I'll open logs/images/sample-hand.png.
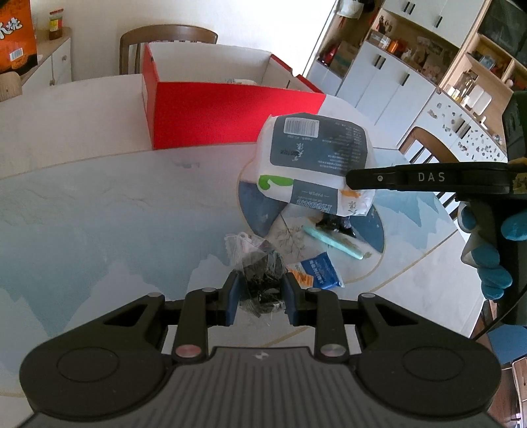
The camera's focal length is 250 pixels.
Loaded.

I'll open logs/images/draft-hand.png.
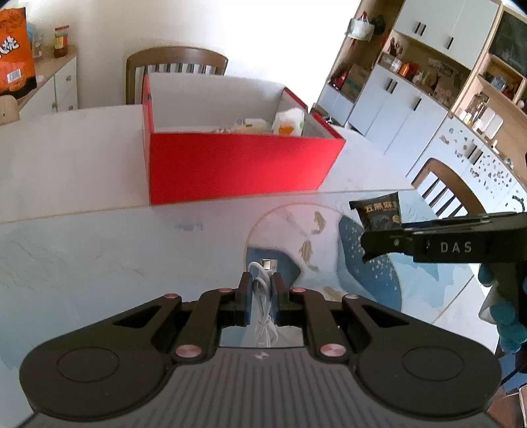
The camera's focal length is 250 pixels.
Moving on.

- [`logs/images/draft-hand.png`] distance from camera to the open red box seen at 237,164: 30 cm
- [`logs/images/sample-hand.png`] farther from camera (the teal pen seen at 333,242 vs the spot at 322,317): the teal pen seen at 333,242
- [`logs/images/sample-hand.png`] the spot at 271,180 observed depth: 22 cm
